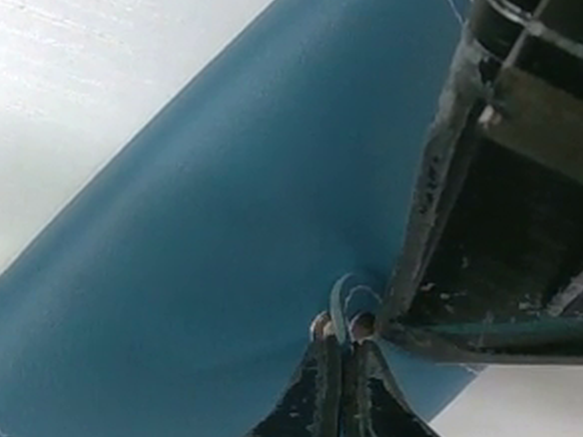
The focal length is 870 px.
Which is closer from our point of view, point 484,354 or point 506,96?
point 506,96

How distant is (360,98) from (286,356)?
0.049 meters

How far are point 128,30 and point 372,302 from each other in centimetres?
6.4

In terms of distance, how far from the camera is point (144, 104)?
0.149 m

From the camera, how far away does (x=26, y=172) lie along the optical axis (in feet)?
0.479

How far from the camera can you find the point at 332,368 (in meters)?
0.127

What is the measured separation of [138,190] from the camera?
0.143 metres

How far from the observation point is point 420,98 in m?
0.154

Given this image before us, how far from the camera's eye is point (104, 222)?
5.63 inches

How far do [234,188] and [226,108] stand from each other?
13 millimetres

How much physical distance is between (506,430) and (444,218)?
9.5 cm

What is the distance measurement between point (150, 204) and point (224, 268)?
0.056 feet

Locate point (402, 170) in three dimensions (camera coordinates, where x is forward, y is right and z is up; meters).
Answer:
(0.156, 0.020, 0.009)

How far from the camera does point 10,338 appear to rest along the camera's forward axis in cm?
14.2

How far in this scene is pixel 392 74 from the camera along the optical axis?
15.1cm

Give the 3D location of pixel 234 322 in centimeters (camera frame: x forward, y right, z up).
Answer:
(15.3, -1.0, -1.9)

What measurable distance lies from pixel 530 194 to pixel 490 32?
33 mm

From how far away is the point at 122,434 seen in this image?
15.2 centimetres

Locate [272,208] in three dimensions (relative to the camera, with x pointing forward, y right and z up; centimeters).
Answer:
(15.0, -0.3, 0.2)

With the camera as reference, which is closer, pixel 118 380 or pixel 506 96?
pixel 506 96
